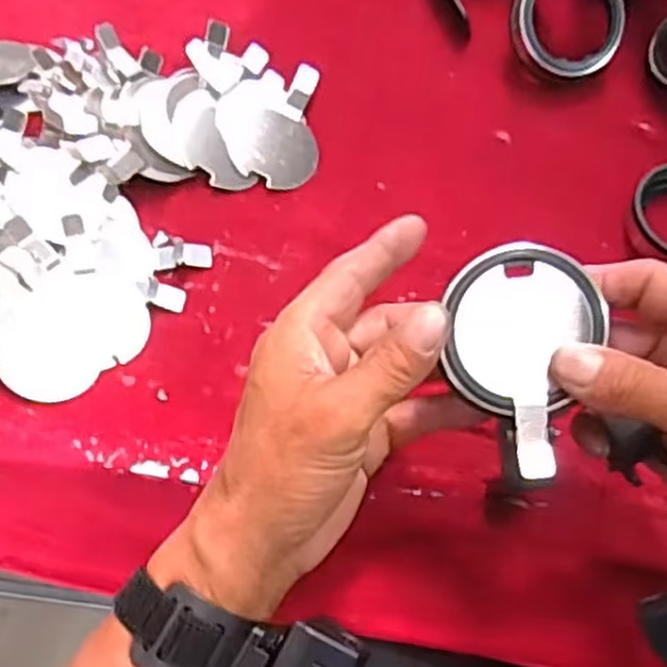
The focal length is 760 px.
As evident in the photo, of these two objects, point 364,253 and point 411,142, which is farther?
point 411,142

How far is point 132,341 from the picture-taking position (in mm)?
424

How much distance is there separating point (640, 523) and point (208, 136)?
1.096 ft

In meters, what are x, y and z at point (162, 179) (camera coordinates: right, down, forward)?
(-0.100, -0.087, 0.469)

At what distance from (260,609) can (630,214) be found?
0.333 m

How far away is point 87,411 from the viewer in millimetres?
403

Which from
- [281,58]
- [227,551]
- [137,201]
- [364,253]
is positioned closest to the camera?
[227,551]

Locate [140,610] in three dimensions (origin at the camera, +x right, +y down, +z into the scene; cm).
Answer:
(-7.6, 10.9, 28.4)

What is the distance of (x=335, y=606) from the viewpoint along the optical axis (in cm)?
37.7

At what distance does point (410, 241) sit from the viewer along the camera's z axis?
36.3 cm

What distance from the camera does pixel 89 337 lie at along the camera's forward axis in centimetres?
42.0

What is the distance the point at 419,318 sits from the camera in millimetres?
306

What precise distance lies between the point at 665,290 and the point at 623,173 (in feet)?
0.640

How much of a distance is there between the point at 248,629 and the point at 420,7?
44.3 centimetres

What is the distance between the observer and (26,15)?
54.1cm

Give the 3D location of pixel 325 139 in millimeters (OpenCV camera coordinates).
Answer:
(-5, -117, 498)

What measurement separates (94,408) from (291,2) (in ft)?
1.044

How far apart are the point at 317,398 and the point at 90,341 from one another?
18.1cm

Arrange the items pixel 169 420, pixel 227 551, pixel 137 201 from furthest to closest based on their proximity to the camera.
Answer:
pixel 137 201 > pixel 169 420 > pixel 227 551

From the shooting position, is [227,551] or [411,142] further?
[411,142]

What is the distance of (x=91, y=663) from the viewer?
279mm

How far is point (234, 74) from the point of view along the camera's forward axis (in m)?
0.506

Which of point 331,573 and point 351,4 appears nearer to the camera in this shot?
point 331,573
